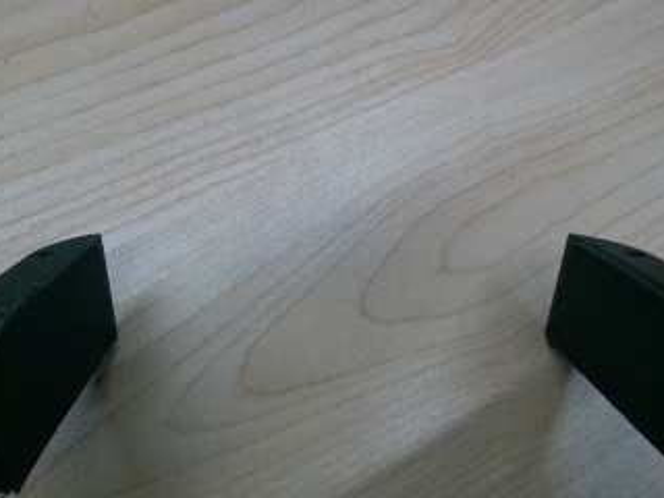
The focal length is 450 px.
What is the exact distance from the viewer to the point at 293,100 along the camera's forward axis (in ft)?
0.410

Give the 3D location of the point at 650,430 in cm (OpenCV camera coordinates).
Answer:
(4.7, 2.7, 7.1)

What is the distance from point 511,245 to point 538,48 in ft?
0.221

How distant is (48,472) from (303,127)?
0.099 metres

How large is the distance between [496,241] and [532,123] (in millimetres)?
39

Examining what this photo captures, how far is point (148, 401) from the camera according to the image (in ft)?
0.305

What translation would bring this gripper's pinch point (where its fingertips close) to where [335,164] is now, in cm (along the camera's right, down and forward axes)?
(0.0, -2.4, 0.6)

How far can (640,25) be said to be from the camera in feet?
0.482

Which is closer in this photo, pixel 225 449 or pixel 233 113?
pixel 225 449

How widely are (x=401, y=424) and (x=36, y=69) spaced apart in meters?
0.135

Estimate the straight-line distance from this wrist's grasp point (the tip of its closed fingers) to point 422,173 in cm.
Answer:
3.2

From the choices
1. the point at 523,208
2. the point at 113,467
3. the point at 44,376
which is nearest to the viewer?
the point at 44,376

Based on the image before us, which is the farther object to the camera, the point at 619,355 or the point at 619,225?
the point at 619,225

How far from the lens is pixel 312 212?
0.112m

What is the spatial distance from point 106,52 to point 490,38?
4.51 inches

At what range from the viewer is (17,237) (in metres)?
0.103

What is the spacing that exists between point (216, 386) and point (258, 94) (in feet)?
0.259

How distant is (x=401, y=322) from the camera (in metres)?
0.104

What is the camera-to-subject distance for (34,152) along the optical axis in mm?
112

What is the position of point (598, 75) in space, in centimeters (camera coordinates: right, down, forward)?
(7.8, -5.1, 13.8)

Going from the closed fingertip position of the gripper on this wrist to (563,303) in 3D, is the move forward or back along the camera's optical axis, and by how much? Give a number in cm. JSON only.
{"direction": "back", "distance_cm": 2.5}

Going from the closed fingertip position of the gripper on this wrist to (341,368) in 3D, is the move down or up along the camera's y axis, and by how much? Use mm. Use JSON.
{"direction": "down", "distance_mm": 24}

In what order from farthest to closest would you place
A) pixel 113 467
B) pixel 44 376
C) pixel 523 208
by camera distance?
pixel 523 208 > pixel 113 467 > pixel 44 376

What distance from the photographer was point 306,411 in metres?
0.095

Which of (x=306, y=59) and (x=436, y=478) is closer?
(x=436, y=478)

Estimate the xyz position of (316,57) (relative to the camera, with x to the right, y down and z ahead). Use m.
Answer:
(-0.005, -0.056, 0.132)

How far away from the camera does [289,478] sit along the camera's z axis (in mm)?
90
